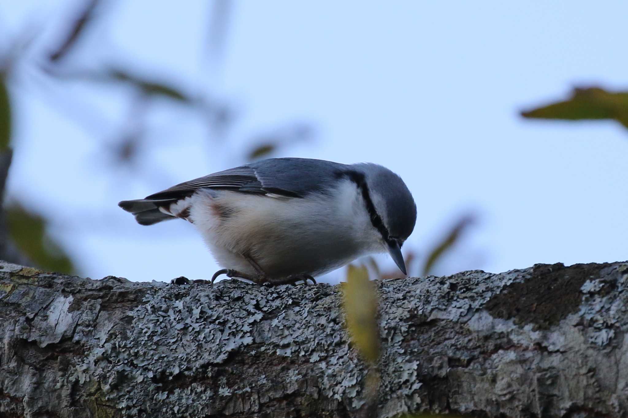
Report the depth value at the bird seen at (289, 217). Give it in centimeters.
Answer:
I'd estimate 36.8 cm.
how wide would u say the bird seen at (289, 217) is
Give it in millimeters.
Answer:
Close to 51 mm.
